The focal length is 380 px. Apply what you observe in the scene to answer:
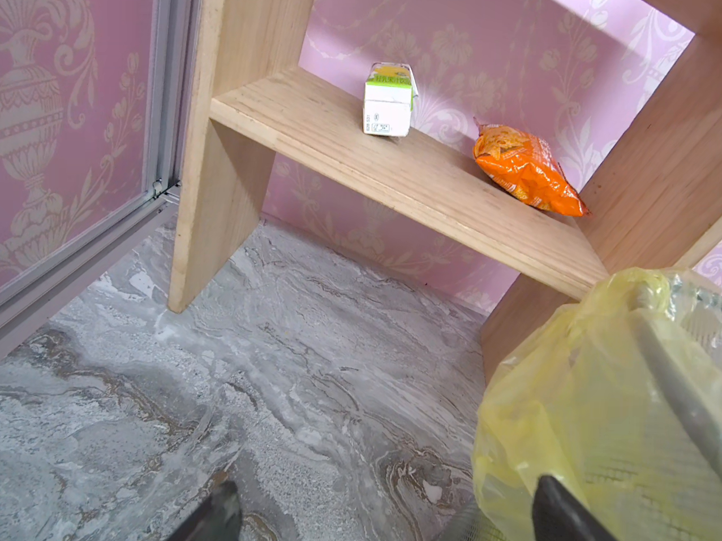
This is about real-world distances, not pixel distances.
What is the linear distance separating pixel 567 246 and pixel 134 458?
40.9 centimetres

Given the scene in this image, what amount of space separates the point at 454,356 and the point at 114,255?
42.5 centimetres

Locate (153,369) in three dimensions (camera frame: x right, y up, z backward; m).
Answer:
(-0.183, -0.084, -0.353)

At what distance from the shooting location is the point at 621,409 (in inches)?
5.47

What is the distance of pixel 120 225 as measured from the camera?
0.50 metres

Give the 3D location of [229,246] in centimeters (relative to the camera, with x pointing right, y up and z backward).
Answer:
(-15.8, 2.7, -47.9)

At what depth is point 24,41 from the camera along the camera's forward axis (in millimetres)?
342

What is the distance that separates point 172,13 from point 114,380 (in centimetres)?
40.8

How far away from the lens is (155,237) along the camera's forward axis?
478 mm

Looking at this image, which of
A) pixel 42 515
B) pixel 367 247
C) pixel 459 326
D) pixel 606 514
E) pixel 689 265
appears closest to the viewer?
pixel 606 514

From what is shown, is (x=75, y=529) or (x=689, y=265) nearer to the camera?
(x=75, y=529)

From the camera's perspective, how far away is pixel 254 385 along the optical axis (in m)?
0.38

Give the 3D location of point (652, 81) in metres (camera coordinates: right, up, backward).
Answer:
(0.369, 0.224, -0.458)

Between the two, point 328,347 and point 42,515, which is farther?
point 328,347

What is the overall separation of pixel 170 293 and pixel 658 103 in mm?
532

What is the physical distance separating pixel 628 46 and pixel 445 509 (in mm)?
536

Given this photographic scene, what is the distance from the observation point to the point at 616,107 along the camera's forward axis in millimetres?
479

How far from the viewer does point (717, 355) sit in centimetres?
23.0

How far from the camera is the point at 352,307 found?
519 millimetres

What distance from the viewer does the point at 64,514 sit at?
25.9cm

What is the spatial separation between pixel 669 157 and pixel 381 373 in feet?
1.17

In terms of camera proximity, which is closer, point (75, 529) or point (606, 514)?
point (606, 514)

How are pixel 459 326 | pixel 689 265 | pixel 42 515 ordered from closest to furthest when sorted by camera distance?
pixel 42 515 < pixel 689 265 < pixel 459 326
